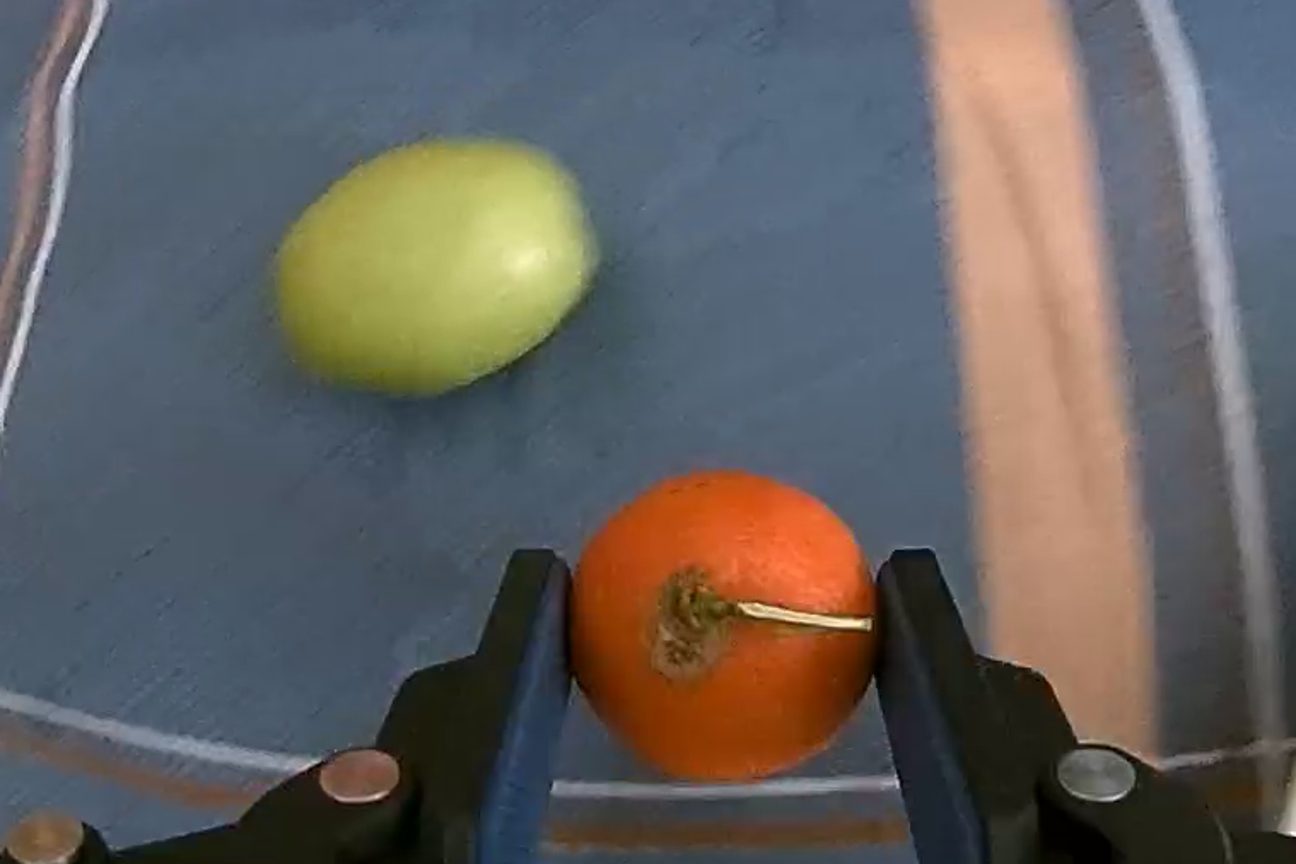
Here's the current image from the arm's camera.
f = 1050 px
i want the orange at pixel (712, 690) where the green fruit at pixel (437, 258) is. how far left/right, up/down and forward/back in camera terms? Give it in inches. A rough figure will do.
Answer: left: 2; up: 2; forward: 2
Is the green fruit at pixel (437, 258) narrower than a width of 5 inches?
Answer: Yes.
